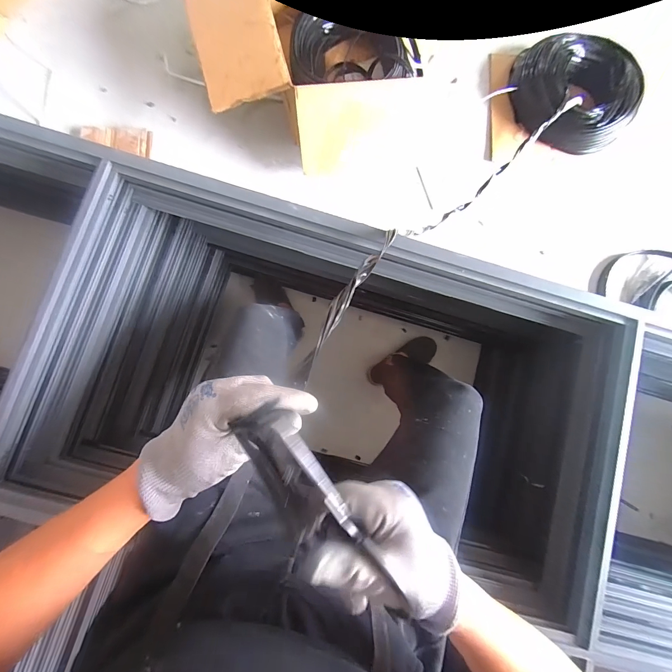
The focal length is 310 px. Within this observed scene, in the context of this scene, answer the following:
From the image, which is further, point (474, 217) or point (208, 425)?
point (474, 217)

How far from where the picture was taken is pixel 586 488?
0.58 meters

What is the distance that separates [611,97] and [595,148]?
16.3 centimetres

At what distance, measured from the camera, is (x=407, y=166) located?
3.979ft

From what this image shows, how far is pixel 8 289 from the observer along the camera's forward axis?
1.09 meters

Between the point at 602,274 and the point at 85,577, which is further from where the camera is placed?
the point at 602,274

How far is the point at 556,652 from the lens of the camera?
10.80 inches

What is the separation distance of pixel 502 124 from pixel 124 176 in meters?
1.36

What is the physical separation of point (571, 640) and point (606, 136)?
62.59 inches

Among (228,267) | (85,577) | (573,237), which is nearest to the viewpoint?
(85,577)

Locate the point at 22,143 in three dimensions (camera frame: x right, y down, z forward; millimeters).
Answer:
(-661, -405, 662)

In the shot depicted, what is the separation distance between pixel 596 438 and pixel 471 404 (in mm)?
270

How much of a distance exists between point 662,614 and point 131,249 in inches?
50.28

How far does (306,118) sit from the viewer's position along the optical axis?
38.64 inches

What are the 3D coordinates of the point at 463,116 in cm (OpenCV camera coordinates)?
(50.8, -87.5, 125.0)

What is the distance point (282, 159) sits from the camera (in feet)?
3.73

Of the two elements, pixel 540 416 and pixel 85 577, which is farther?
pixel 540 416

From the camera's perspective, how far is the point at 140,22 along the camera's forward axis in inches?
46.71

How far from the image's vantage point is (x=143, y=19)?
1.19 meters

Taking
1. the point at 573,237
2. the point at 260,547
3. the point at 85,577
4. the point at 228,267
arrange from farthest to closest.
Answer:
the point at 573,237
the point at 228,267
the point at 260,547
the point at 85,577

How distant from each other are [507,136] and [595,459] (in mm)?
1216

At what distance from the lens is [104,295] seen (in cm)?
59.0

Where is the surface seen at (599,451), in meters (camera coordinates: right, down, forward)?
(0.485, 0.212, 0.578)
